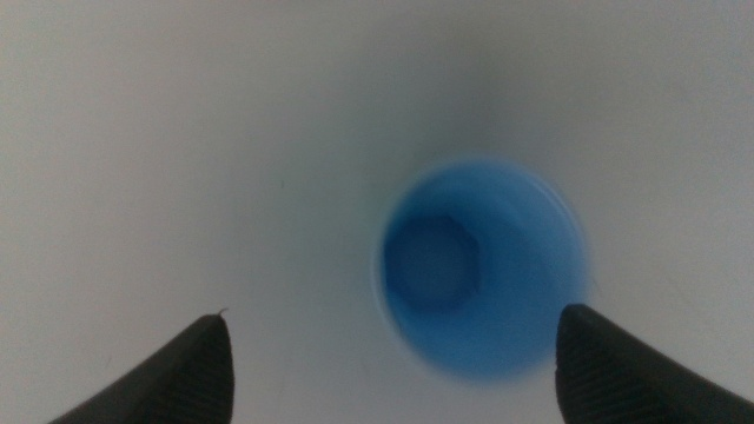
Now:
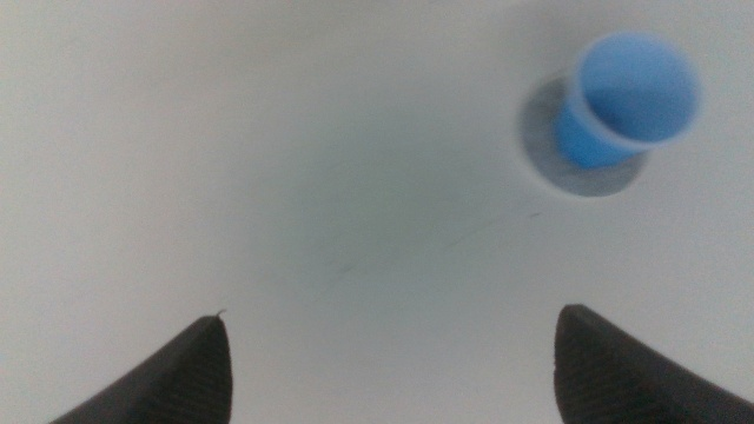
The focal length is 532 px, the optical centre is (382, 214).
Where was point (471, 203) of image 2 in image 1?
out of view
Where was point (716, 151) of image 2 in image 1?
out of view
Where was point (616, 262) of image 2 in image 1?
out of view
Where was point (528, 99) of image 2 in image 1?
out of view
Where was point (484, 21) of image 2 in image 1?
hidden
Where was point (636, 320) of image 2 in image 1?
out of view
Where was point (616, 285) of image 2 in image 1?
out of view
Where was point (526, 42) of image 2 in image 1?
hidden
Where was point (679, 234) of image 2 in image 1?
out of view
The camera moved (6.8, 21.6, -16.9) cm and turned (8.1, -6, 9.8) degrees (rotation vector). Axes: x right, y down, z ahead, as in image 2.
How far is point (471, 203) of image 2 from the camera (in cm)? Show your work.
Same point in image 1: out of view, so can't triangulate
Depth by eye ≈ 35.8 cm
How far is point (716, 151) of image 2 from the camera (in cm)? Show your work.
Same point in image 1: out of view, so can't triangulate
Depth by eye ≈ 36.0 cm
